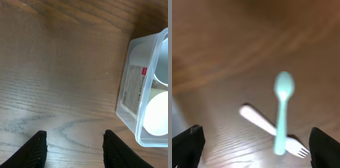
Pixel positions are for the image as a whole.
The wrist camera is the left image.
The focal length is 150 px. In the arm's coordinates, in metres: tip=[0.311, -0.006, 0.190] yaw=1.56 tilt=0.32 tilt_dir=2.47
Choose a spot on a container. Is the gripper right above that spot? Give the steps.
Container: pixel (129, 93)
Going straight down, the gripper lands at: (50, 81)
Error right in the image ≈ 0.139 m
Error up in the image ≈ -0.017 m
Image right, in the arm's axes = (cos(yaw), sin(yaw)) = (cos(1.56), sin(1.56)) = (0.011, 1.000)
Image up, in the arm's axes = (-sin(yaw), cos(yaw)) = (-1.000, 0.011)
Move = error right * image right + error up * image up = 0.139 * (0.011, 1.000) + (-0.017) * (-1.000, 0.011) = (0.019, 0.139) m
Target = tip + move = (0.311, -0.006) + (0.019, 0.139) = (0.330, 0.133) m
Length of the move = sqrt(0.019^2 + 0.139^2) = 0.140 m
Lined up (within 0.02 m)? 0.140 >= 0.02, so no
